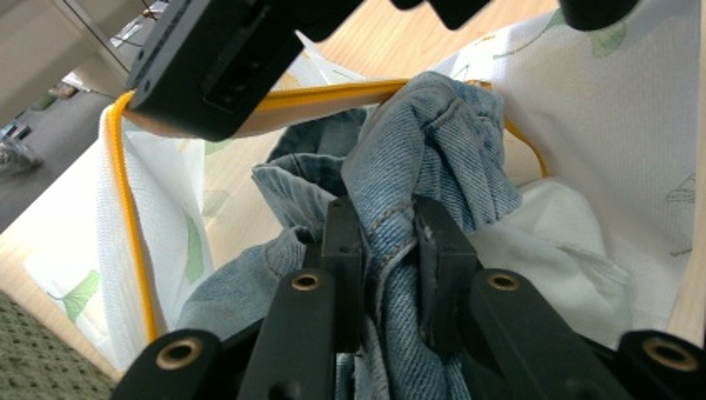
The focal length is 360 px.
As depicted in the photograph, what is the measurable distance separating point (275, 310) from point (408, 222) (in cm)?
4.3

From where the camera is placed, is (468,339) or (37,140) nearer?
(468,339)

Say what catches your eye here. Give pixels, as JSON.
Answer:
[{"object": "white mesh laundry bag", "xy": [600, 109]}]

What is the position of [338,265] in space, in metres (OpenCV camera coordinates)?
(-0.003, 0.014, 0.079)

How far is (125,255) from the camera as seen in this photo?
0.092 meters

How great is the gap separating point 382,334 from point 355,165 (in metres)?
0.053

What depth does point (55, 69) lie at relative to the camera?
4.315ft

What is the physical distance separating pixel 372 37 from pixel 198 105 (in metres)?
0.396

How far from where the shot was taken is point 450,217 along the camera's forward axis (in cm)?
9.2

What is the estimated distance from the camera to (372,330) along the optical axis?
0.281 feet

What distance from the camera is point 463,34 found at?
15.56 inches

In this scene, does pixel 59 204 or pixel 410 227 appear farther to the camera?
pixel 59 204

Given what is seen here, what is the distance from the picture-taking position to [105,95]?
6.074 ft

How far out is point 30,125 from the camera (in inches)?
73.76

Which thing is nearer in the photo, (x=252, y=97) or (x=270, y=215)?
(x=252, y=97)

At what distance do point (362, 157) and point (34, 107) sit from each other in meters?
2.566

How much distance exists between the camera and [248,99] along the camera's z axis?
0.271ft

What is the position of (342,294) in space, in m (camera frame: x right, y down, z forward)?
(-0.002, 0.021, 0.080)
